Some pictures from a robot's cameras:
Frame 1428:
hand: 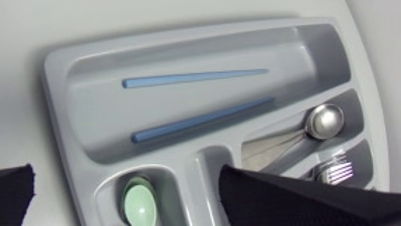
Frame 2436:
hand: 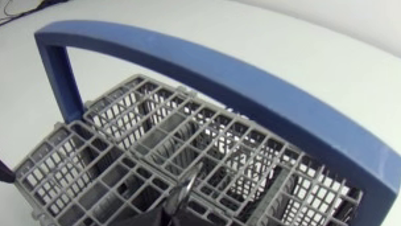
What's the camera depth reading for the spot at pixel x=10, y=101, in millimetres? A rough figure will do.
459
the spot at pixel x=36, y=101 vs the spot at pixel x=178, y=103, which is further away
spot at pixel x=36, y=101
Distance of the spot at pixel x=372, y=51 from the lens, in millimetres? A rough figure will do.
525
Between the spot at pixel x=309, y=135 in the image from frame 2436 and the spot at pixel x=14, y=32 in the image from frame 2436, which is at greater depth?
spot at pixel x=14, y=32 in the image from frame 2436
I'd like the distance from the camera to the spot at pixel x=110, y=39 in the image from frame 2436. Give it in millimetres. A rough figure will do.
127
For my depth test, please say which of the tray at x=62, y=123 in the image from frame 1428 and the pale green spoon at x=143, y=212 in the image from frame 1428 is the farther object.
pale green spoon
